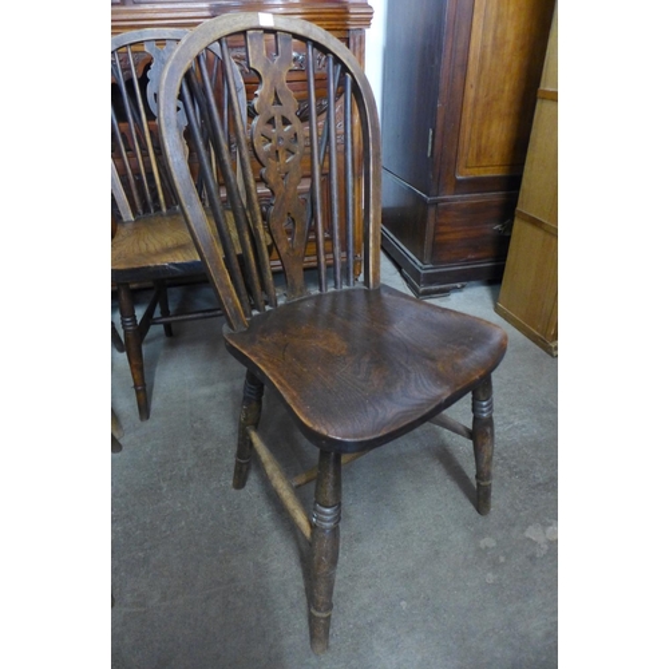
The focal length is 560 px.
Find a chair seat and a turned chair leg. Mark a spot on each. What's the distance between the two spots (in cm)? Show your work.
Chair seat: at (367, 363), depth ≈ 91.6 cm
Turned chair leg: at (325, 550), depth ≈ 88.9 cm
Difference across the image ≈ 30.2 cm
Depth difference = 91.6 - 88.9 = 2.7 cm
Total distance = √(difference across the image² + depth difference²) = √(30.2² + 2.7²) = 30.3 cm
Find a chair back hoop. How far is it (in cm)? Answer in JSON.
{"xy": [273, 159], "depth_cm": 99.6}
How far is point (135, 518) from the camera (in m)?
1.219
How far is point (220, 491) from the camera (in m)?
1.283
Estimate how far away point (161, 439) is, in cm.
143.3
